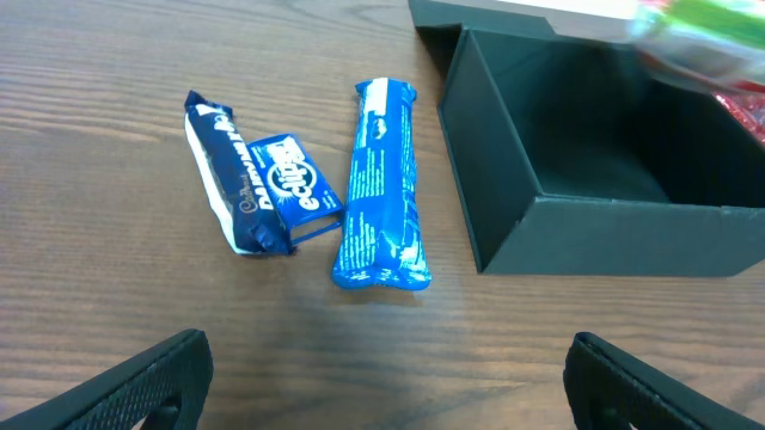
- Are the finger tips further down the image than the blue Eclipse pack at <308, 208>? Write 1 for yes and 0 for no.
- 1
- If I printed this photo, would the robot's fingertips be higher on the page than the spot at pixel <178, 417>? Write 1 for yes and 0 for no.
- 1
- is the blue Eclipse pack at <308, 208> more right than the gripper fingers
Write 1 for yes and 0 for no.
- 0
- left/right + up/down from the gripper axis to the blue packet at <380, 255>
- left: 2 millimetres; down: 45 millimetres
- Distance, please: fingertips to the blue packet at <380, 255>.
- 126 millimetres
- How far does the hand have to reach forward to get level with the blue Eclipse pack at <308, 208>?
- 147 millimetres
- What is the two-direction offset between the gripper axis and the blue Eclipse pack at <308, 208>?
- left: 47 millimetres; down: 30 millimetres
